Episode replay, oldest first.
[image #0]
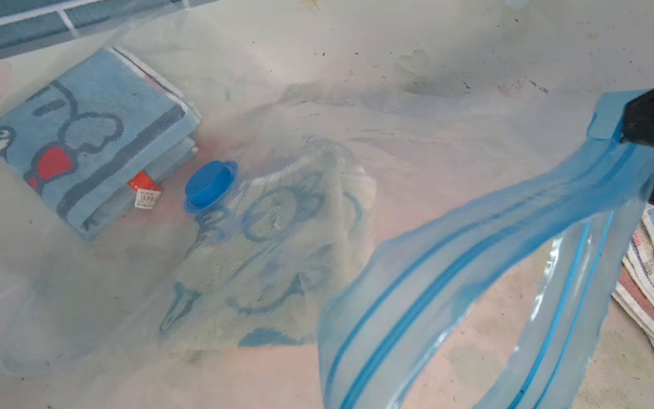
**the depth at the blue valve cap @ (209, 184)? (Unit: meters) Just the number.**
0.323

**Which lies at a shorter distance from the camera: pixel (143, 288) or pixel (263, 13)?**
pixel (143, 288)

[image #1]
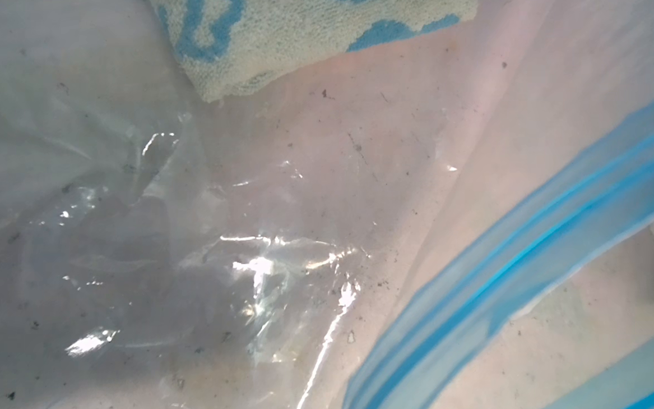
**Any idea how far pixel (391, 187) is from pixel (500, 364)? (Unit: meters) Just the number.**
0.100

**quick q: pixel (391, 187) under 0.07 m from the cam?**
No.

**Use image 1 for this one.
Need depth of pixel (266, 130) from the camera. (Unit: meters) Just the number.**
0.157

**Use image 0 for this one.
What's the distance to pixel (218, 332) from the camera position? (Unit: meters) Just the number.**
0.287

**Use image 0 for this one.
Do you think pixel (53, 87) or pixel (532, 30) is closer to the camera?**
pixel (53, 87)

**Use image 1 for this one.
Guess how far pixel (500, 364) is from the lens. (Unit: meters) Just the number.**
0.181

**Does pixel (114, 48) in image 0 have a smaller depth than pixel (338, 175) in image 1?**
No.

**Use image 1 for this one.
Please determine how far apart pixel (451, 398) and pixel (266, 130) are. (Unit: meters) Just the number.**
0.142

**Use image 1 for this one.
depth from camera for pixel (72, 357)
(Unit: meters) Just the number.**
0.132

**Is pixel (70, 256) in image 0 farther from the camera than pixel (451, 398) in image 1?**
Yes.

